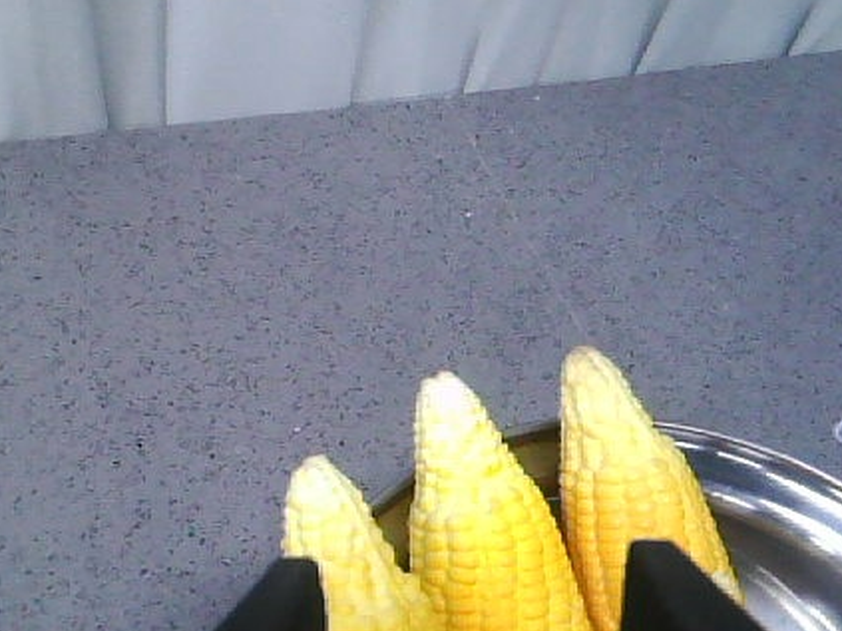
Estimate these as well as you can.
[INFO] range to the corn cob at pixel (488, 558) from gripper tips: 0.13m
